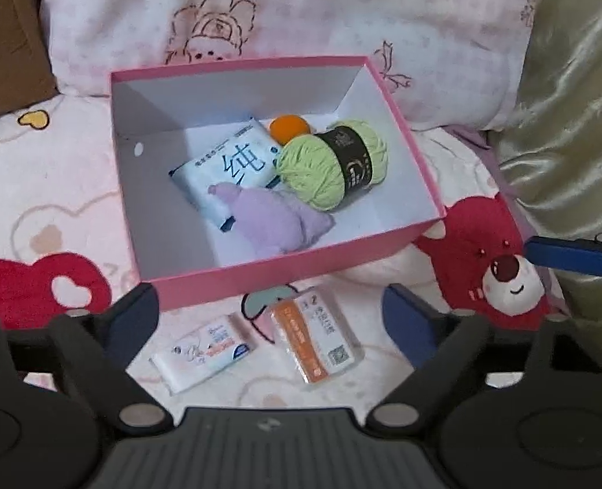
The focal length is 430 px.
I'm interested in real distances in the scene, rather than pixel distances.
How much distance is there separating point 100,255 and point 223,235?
0.13 meters

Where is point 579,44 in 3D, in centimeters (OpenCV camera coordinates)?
(57.0, -37.2, 66.4)

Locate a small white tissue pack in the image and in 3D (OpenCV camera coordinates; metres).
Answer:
(204,350), at (-0.086, 0.098, 0.379)

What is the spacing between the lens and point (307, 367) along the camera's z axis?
0.39m

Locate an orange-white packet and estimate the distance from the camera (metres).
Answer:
(316, 339), 0.401 metres

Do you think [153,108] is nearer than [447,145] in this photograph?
Yes

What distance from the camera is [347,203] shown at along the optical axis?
502mm

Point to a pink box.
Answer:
(296, 269)

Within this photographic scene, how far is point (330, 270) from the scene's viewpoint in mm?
453

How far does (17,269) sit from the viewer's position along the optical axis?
0.36 meters

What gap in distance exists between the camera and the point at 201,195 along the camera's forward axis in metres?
0.43

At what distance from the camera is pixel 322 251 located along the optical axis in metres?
0.36

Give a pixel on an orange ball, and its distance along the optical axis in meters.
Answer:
(289, 129), 0.471 meters

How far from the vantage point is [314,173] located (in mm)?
426

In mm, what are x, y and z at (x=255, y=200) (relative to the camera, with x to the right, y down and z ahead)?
(-44, -43, 416)

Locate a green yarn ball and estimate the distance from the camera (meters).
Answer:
[334, 162], 0.430 meters

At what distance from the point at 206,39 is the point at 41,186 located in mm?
241

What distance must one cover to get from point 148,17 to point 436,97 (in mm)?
370

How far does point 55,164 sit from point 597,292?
929 mm

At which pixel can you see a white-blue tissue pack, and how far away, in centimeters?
[227,168], 45.0 centimeters

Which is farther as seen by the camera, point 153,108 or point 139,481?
point 153,108

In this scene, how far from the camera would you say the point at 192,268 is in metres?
0.42

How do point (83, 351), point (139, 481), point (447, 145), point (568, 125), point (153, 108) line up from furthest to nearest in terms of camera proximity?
1. point (568, 125)
2. point (447, 145)
3. point (153, 108)
4. point (83, 351)
5. point (139, 481)
